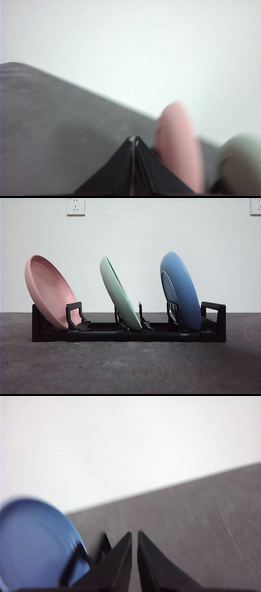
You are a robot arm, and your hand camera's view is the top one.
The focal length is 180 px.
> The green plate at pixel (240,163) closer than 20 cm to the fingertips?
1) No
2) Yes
1)
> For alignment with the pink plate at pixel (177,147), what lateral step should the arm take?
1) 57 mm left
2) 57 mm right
2)
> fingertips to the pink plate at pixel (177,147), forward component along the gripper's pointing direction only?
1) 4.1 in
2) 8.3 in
1)
